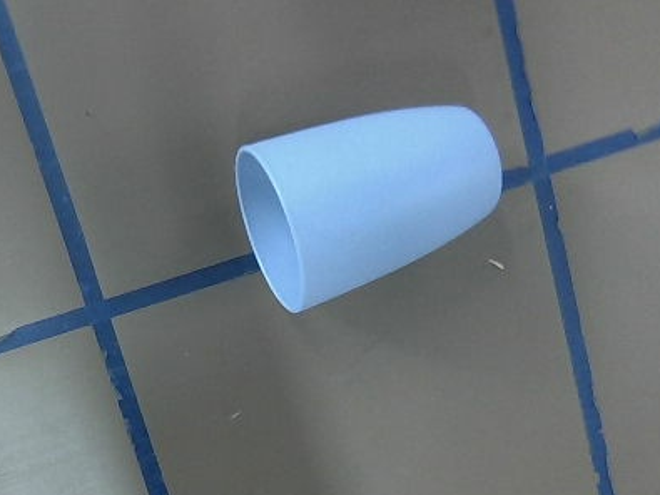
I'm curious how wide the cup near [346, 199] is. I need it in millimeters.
69 millimeters
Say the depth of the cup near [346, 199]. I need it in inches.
12.7 inches
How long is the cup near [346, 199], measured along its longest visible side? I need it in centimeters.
11.9 centimeters
